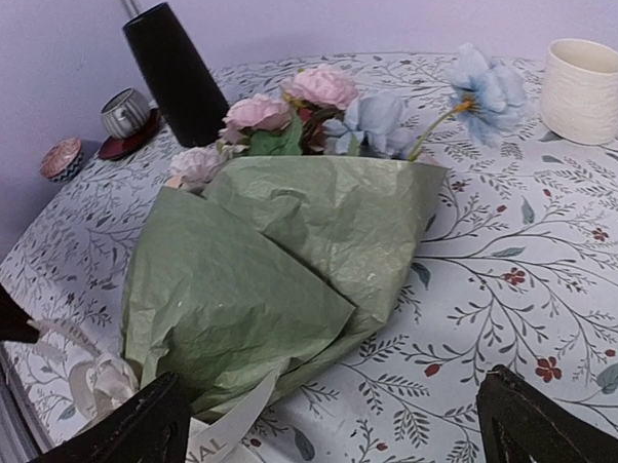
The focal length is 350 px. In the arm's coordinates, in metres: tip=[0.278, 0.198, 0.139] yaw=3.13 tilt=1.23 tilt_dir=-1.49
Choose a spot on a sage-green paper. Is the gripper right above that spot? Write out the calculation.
Sage-green paper: pixel (264, 275)
Where the gripper would land: (390, 440)
Error right in the image: about -0.057 m
Error up in the image: about 0.090 m
Image right, in the arm's axes = (cos(yaw), sin(yaw)) = (cos(3.13), sin(3.13)) = (-1.000, 0.012)
Image up, in the arm's axes = (-sin(yaw), cos(yaw)) = (-0.012, -1.000)
Move = error right * image right + error up * image up = -0.057 * (-1.000, 0.012) + 0.090 * (-0.012, -1.000) = (0.056, -0.091) m
New position = tip + move = (0.278, 0.198) + (0.056, -0.091) = (0.334, 0.107) m
Distance to move = sqrt(0.056^2 + (-0.091)^2) = 0.107 m
Lined up (within 0.02 m)? 0.107 >= 0.02, so no
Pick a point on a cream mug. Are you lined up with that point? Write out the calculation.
Cream mug: pixel (586, 75)
Where the gripper would land: (390, 440)
Error right in the image: about 0.235 m
Error up in the image: about 0.232 m
Image right, in the arm's axes = (cos(yaw), sin(yaw)) = (cos(3.13), sin(3.13)) = (-1.000, 0.012)
Image up, in the arm's axes = (-sin(yaw), cos(yaw)) = (-0.012, -1.000)
Move = error right * image right + error up * image up = 0.235 * (-1.000, 0.012) + 0.232 * (-0.012, -1.000) = (-0.238, -0.229) m
New position = tip + move = (0.278, 0.198) + (-0.238, -0.229) = (0.040, -0.031) m
Distance to move = sqrt((-0.238)^2 + (-0.229)^2) = 0.330 m
Lined up (within 0.02 m)? 0.330 >= 0.02, so no
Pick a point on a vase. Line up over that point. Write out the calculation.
Vase: pixel (185, 90)
Where the gripper would land: (390, 440)
Error right in the image: about -0.210 m
Error up in the image: about 0.397 m
Image right, in the arm's axes = (cos(yaw), sin(yaw)) = (cos(3.13), sin(3.13)) = (-1.000, 0.012)
Image up, in the arm's axes = (-sin(yaw), cos(yaw)) = (-0.012, -1.000)
Move = error right * image right + error up * image up = -0.210 * (-1.000, 0.012) + 0.397 * (-0.012, -1.000) = (0.205, -0.400) m
New position = tip + move = (0.278, 0.198) + (0.205, -0.400) = (0.483, -0.202) m
Distance to move = sqrt(0.205^2 + (-0.400)^2) = 0.449 m
Already lined up (within 0.02 m)? 0.449 >= 0.02, so no
